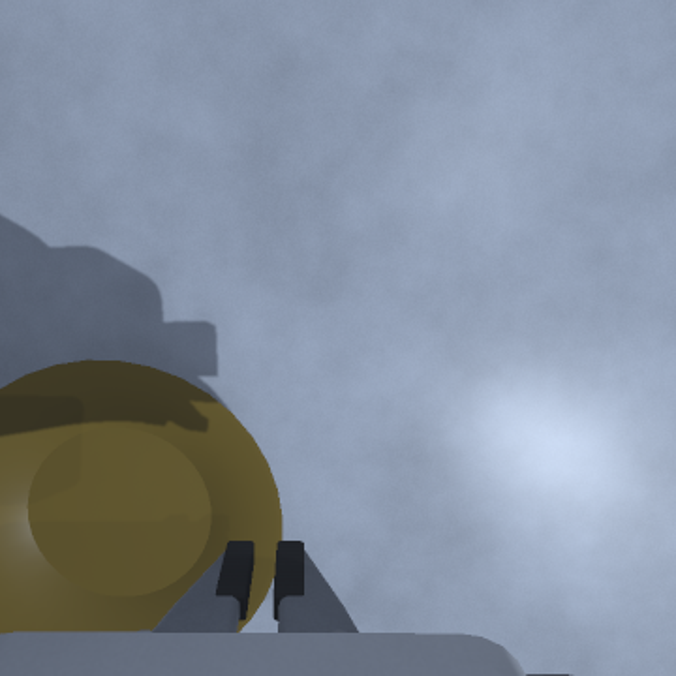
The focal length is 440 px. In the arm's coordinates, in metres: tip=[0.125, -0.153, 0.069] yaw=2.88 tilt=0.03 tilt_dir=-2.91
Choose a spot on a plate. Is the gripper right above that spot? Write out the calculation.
Plate: at (98, 500)
Spot straight below the gripper: (270, 478)
Error right in the picture ≈ -0.077 m
Error up in the picture ≈ -0.014 m
Picture right, in the arm's axes = (cos(yaw), sin(yaw)) = (cos(2.88), sin(2.88)) = (-0.966, 0.259)
Picture up, in the arm's axes = (-sin(yaw), cos(yaw)) = (-0.259, -0.966)
Move = error right * picture right + error up * picture up = -0.077 * (-0.966, 0.259) + (-0.014) * (-0.259, -0.966) = (0.078, -0.006) m
New position = tip + move = (0.125, -0.153) + (0.078, -0.006) = (0.203, -0.159) m
Distance to move = sqrt(0.078^2 + (-0.006)^2) = 0.078 m
Lined up (within 0.02 m)? 0.078 >= 0.02, so no
